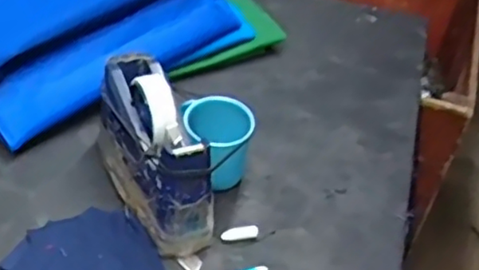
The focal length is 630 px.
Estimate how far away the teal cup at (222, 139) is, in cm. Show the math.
Endpoints: (218, 95), (218, 191)
Real size ≈ 10.5 cm
Size in the image = 191 − 95 = 96 px
Depth = focal length × real size ÷ size in the image = 630 × 10.5 ÷ 96 = 68.9 cm
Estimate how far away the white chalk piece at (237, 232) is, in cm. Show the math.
Endpoints: (220, 236), (258, 231)
Real size ≈ 4.0 cm
Size in the image = √((258 − 220)² + (236 − 231)²) = 38 px
Depth = focal length × real size ÷ size in the image = 630 × 4.0 ÷ 38 = 66.3 cm
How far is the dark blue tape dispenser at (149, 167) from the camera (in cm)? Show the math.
Endpoints: (105, 66), (207, 246)
Real size ≈ 21.4 cm
Size in the image = √((207 − 105)² + (246 − 66)²) = 207 px
Depth = focal length × real size ÷ size in the image = 630 × 21.4 ÷ 207 = 65.1 cm
